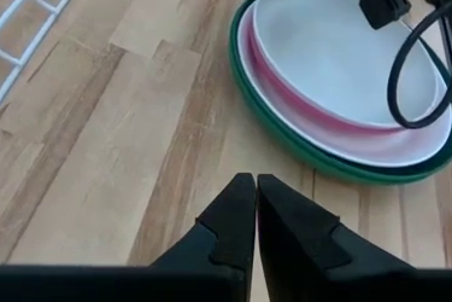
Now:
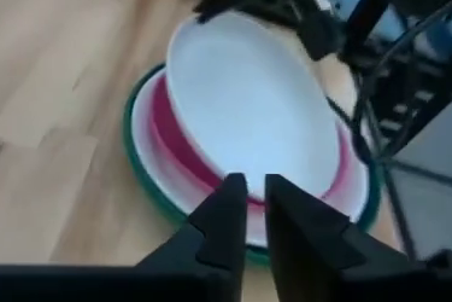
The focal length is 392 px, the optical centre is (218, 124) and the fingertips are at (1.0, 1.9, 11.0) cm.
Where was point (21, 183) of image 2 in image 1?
[140, 84]
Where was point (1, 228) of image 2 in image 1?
[129, 119]
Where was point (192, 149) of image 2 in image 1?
[281, 82]
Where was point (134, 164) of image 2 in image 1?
[240, 76]
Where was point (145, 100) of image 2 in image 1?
[244, 32]
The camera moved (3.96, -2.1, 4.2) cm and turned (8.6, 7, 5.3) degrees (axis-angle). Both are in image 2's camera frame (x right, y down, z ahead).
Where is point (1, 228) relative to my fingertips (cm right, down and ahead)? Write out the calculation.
Match in image 1: (129, 119)
Lens distortion: small
With the camera's turn undone = (129, 119) rotated by (-8.6, -7, -5.3) degrees = (78, 190)
Shift in x = 78 - 1 = 77 px
Pixels from centre = 78 - 218 = -140 px
Depth = (focal length * move right - pixels from centre * move ahead) / shift = (392 * 3.96 - (-140) * 4.2) / 77 = (1552.32 - (-588)) / 77 = 2140.32 / 77 = 27.8 cm
Right of the camera: about -15.5 cm
Down from the camera: about 7.5 cm
Offset = (right, down, depth) - fingertips = (-15.5, 7.5, 27.8) - (1.0, 1.9, 11.0) = (-16.5, 5.6, 16.8) cm
Would closing now pinch that exact spot? no
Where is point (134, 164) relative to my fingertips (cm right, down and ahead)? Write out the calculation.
Match in image 1: (240, 76)
Lens distortion: small
With the camera's turn undone = (240, 76) rotated by (-8.6, -7, -5.3) degrees = (190, 135)
Shift in x = 190 - 134 = 56 px
Pixels from centre = 190 - 218 = -28 px
Depth = (focal length * move right - pixels from centre * move ahead) / shift = (392 * 3.96 - (-28) * 4.2) / 56 = (1552.32 - (-117.6)) / 56 = 1669.92 / 56 = 29.8 cm
Right of the camera = (x - centre x) * depth / focal length = (134 - 218) * 29.8 / 392 = -6.4 cm
Down from the camera = (y - centre y) * depth / focal length = (164 - 124) * 29.8 / 392 = 3.0 cm
Offset = (right, down, depth) - fingertips = (-6.4, 3.0, 29.8) - (1.0, 1.9, 11.0) = (-7.4, 1.1, 18.8) cm
Would closing now pinch that exact spot? no
